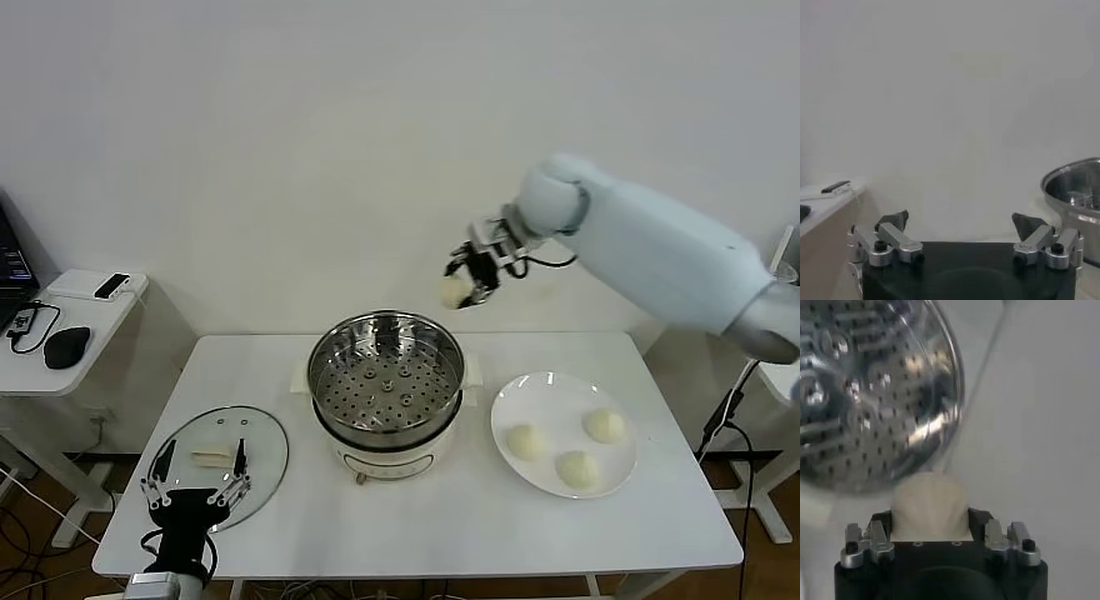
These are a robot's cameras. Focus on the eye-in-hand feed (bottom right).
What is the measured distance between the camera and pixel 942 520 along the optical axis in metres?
0.21

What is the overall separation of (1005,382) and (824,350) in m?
0.42

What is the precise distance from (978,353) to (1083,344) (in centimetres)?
26.8

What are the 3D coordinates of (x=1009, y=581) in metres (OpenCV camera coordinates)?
(0.030, 0.068, 0.141)

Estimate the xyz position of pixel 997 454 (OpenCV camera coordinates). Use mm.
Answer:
(91, 9, 541)

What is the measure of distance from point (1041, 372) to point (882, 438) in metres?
0.36

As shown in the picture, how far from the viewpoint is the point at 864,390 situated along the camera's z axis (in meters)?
0.37

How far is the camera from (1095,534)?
34.7cm

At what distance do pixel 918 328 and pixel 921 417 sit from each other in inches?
5.16

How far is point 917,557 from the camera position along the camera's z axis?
15.2 cm

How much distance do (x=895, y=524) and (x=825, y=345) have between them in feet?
0.88

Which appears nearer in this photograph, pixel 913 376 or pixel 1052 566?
pixel 1052 566

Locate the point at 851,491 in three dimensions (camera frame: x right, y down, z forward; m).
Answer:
(-0.107, 0.046, 0.282)

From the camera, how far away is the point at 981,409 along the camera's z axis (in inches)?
25.74

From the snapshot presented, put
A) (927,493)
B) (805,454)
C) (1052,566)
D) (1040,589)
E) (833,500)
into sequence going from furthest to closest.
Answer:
(1052,566)
(805,454)
(833,500)
(927,493)
(1040,589)

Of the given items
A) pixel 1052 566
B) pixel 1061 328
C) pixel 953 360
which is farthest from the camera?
pixel 1061 328

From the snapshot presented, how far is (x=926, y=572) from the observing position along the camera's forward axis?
13.7cm

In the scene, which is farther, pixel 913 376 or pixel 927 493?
pixel 913 376

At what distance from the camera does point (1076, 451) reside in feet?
1.39

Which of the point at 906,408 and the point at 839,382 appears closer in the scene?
the point at 839,382

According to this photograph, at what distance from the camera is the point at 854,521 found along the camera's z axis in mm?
488

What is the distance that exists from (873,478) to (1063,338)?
476 millimetres

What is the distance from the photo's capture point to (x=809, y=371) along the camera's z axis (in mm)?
328
